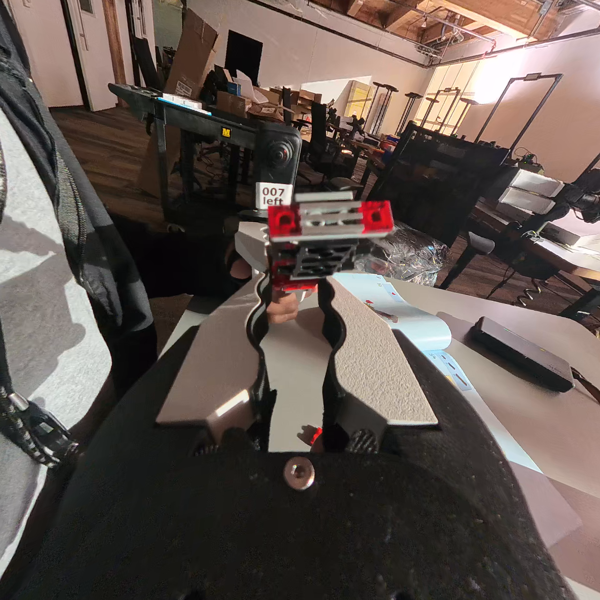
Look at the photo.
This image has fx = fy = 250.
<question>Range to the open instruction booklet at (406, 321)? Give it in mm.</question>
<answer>Approximately 342 mm.</answer>
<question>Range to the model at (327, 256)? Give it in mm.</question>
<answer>Approximately 101 mm.</answer>
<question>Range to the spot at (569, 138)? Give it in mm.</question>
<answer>Approximately 3532 mm.</answer>
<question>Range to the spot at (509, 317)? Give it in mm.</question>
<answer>Approximately 486 mm.</answer>
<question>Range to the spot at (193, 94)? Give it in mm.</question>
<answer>Approximately 1932 mm.</answer>
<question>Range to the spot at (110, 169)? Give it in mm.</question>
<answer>Approximately 2543 mm.</answer>
